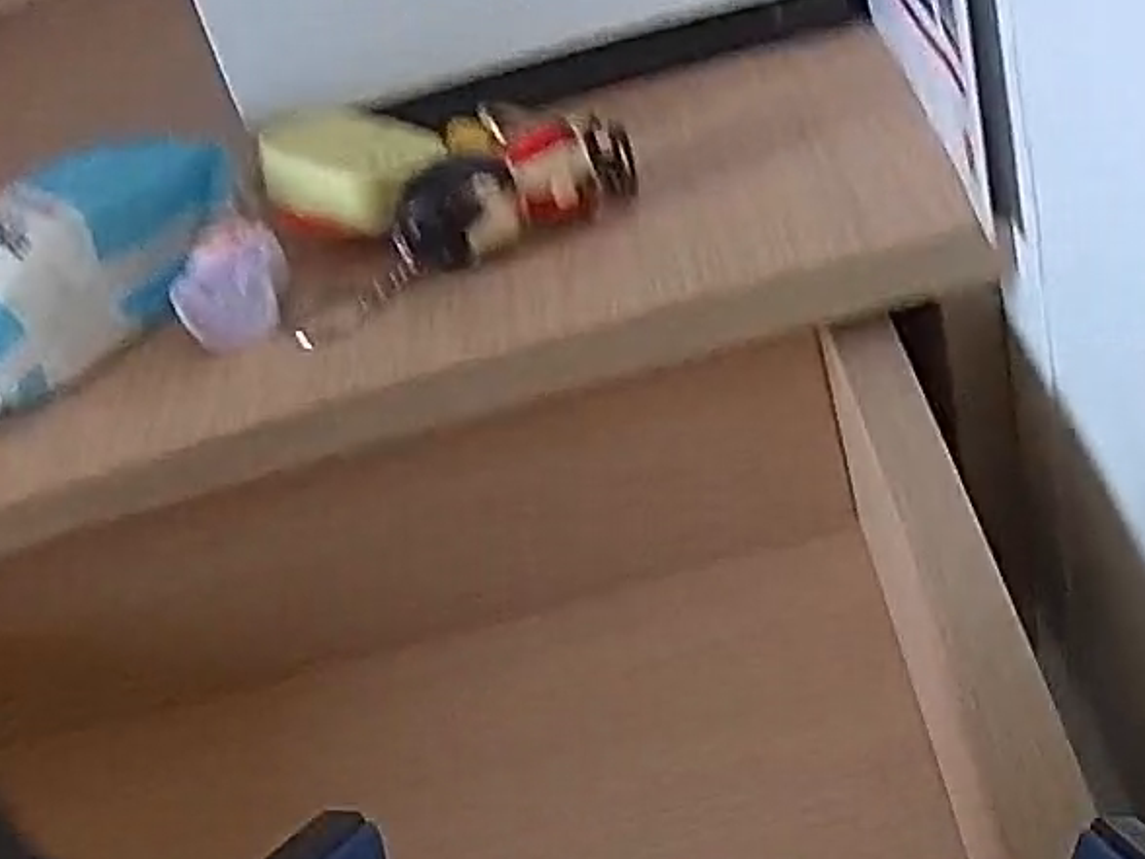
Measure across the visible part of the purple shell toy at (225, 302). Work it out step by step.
Real size: about 3.6 cm
Opposite edges: (194, 338), (278, 243)
Size in pixels = sqrt((278 - 194)^2 + (338 - 243)^2) = 127 px
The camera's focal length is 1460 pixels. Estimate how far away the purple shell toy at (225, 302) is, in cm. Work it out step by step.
Distance = focal length * real size / size in pixels = 1460 * 3.6 / 127 = 41.4 cm
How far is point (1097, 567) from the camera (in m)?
0.369
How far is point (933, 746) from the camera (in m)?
0.384
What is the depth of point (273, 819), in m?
0.426
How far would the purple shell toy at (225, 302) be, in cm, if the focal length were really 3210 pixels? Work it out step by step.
Distance = focal length * real size / size in pixels = 3210 * 3.6 / 127 = 91.0 cm
